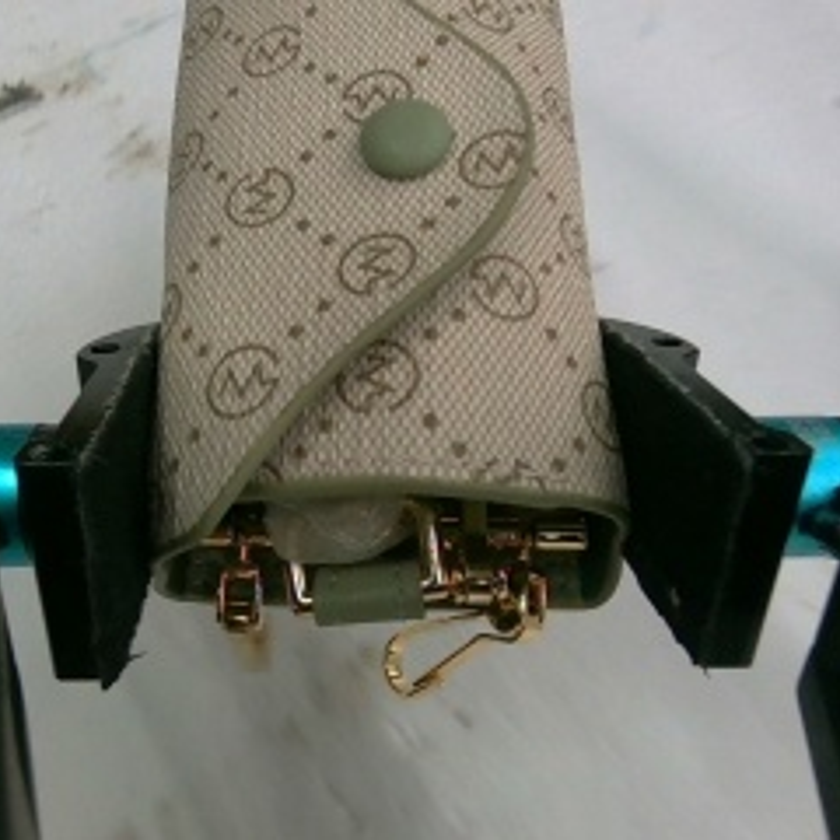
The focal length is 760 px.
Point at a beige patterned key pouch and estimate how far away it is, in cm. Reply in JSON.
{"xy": [383, 341], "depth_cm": 8.9}
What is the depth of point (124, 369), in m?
0.093
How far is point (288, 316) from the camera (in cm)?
9.0
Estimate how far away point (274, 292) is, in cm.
9.1
